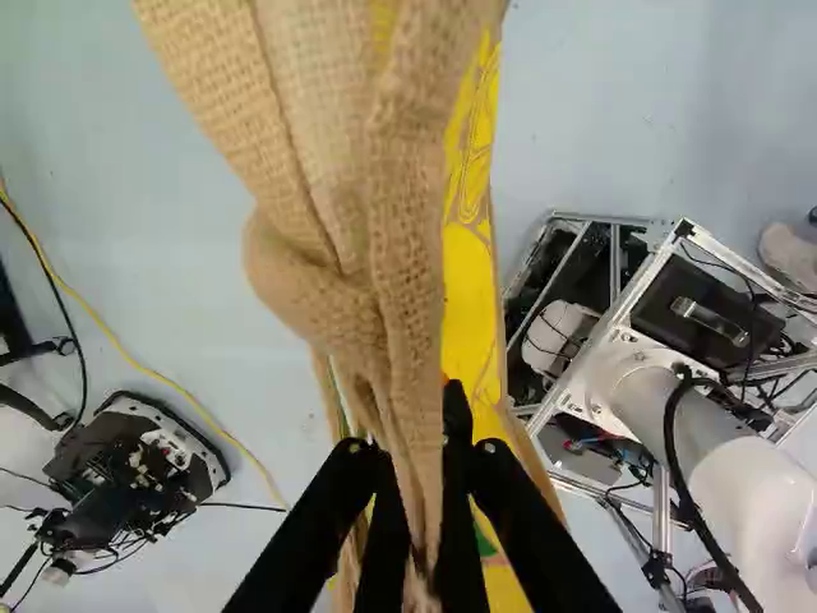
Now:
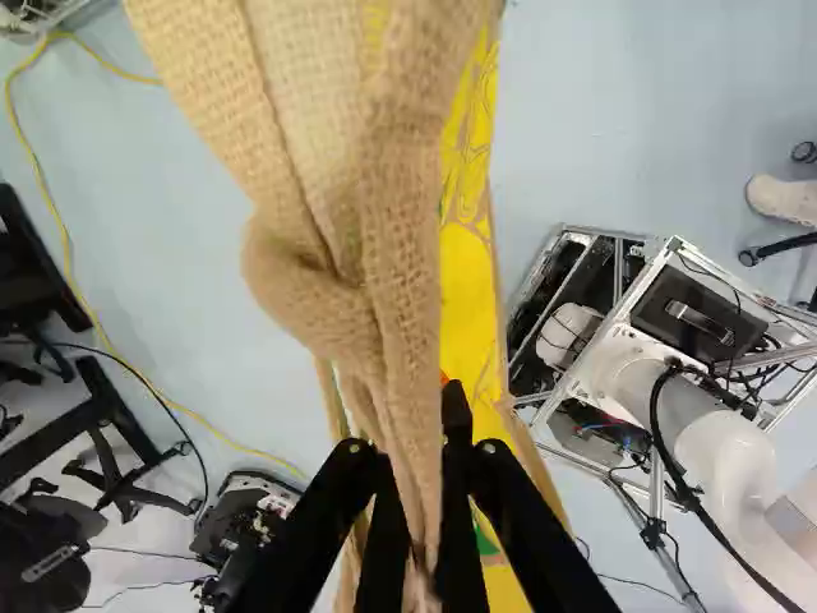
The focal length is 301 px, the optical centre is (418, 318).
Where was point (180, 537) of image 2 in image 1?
[36, 454]
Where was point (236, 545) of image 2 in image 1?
[103, 480]
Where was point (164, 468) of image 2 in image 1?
[33, 364]
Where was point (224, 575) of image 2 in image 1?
[76, 511]
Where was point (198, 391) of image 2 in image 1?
[100, 278]
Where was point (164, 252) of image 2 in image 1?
[104, 81]
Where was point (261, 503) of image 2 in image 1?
[145, 437]
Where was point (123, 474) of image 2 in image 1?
out of view
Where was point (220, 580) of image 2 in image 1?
[69, 516]
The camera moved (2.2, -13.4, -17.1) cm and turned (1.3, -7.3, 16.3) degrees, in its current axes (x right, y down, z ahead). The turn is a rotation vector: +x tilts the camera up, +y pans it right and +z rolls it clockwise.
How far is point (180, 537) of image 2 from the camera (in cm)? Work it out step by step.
Same point in image 1: (36, 454)
Lens distortion: too large to triangulate
Estimated depth ≈ 152.7 cm
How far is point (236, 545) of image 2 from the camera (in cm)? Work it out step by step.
Same point in image 1: (103, 480)
Lens distortion: too large to triangulate
Estimated depth ≈ 130.2 cm
